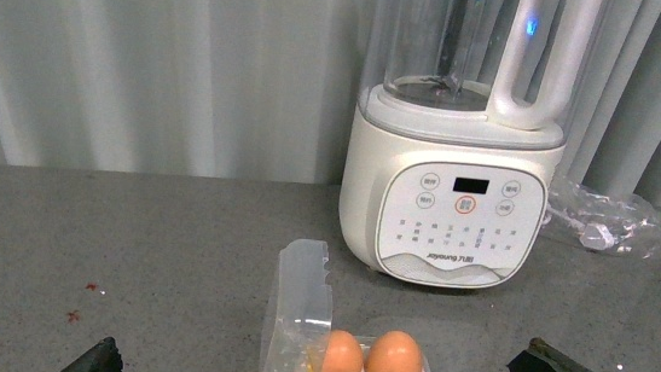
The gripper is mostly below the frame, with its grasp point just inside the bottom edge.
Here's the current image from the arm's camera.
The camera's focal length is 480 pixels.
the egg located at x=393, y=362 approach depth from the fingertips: 18.7 centimeters
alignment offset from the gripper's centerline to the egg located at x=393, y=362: Right by 7.9 centimeters / down by 17.4 centimeters
